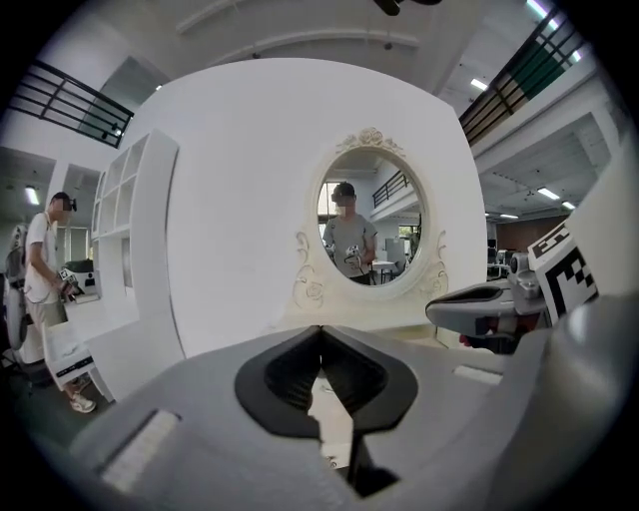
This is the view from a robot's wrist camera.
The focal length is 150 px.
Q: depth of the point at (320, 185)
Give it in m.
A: 0.542 meters, roughly.
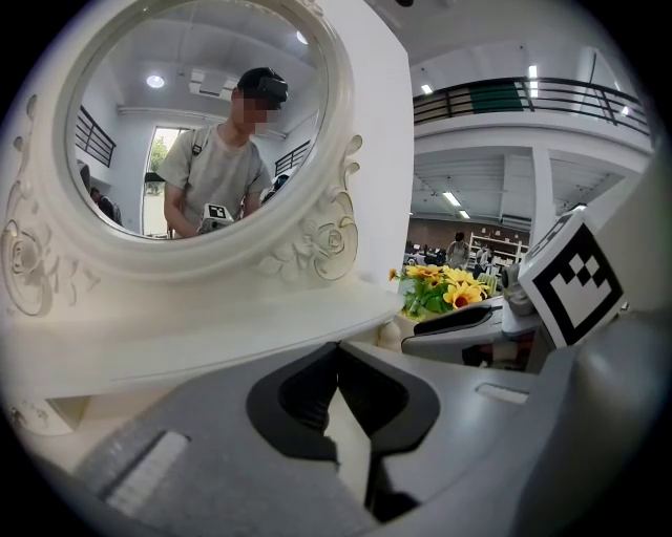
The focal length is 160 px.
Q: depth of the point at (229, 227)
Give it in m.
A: 0.182 meters, roughly.
